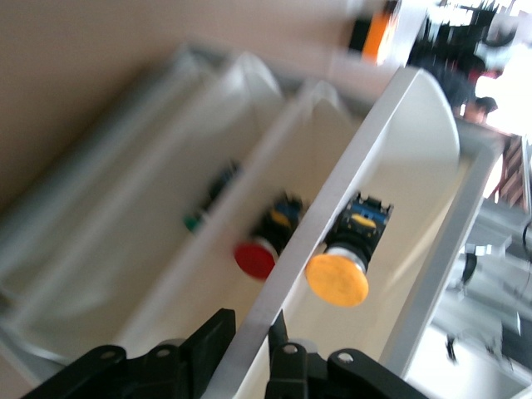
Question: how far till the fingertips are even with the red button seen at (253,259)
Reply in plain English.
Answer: It's 82 mm.

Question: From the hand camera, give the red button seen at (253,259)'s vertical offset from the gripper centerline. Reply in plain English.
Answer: It's 12 mm up.

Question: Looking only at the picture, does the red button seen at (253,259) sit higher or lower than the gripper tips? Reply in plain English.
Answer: In the picture, the red button seen at (253,259) appears higher than the gripper tips.

